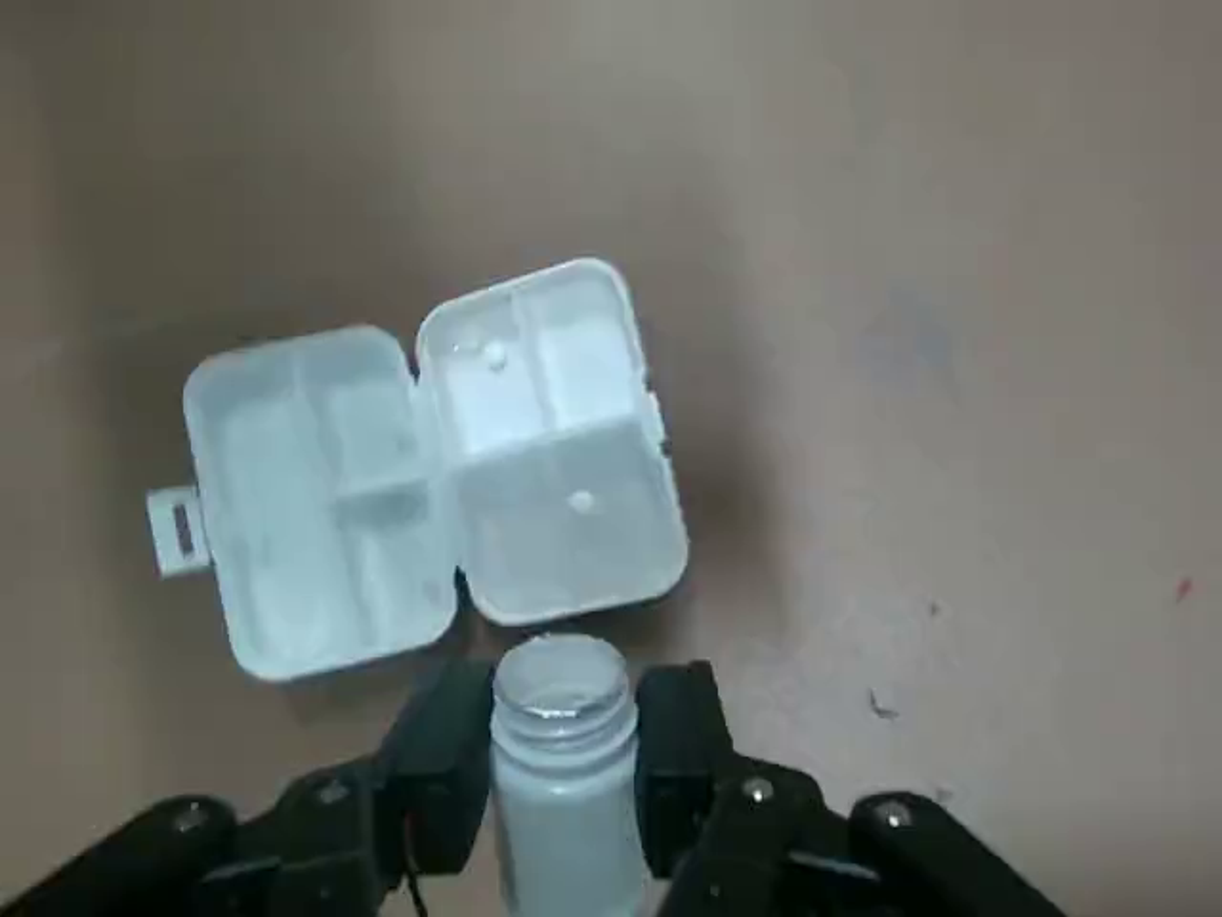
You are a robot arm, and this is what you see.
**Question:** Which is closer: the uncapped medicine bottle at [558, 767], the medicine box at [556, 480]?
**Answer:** The uncapped medicine bottle, I think.

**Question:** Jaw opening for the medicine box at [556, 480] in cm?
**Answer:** That'd be about 10.5 cm.

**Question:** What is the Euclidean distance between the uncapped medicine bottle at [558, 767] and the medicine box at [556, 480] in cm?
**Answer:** It comes to 12.6 cm.

